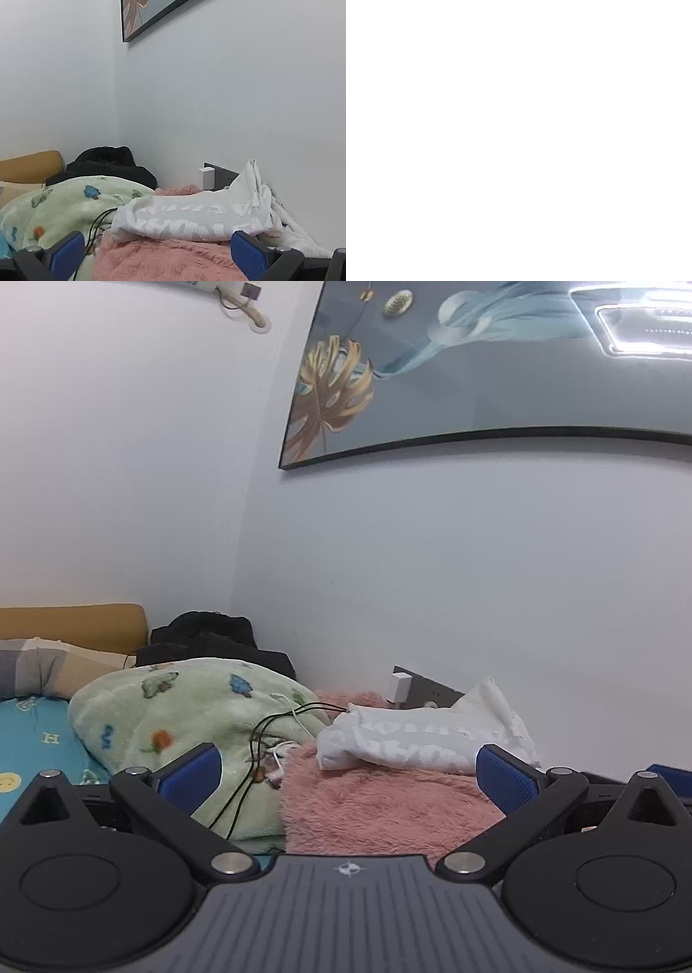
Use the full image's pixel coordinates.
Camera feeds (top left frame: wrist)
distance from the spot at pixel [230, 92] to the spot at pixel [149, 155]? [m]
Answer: Around 0.605 metres.
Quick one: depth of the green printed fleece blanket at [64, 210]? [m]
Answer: Depth: 0.674 metres.
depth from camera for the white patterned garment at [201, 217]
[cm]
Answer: That's 43.1 centimetres.
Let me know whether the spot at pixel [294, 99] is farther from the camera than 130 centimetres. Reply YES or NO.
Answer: NO
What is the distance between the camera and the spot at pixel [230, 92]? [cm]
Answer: That's 71.9 centimetres.
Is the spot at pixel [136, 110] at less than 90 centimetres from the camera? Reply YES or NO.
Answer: NO
